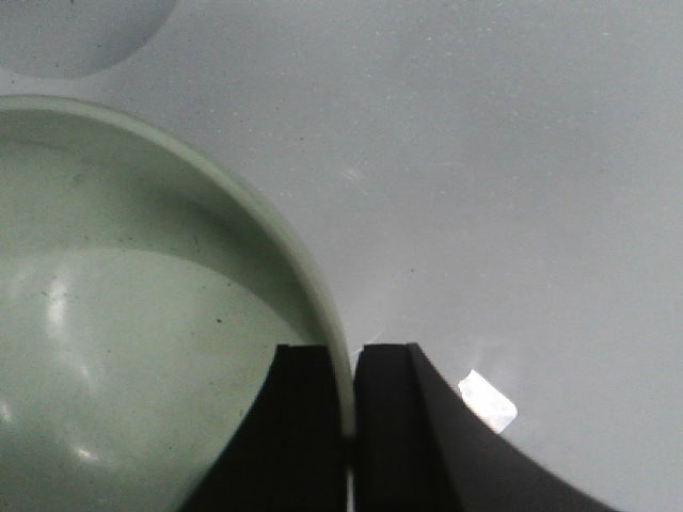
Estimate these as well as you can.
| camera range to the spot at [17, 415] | 6 inches |
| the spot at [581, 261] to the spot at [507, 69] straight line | 3 inches |
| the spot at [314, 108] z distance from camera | 8 inches |
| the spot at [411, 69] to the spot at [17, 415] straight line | 7 inches |
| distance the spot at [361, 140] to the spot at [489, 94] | 2 inches |
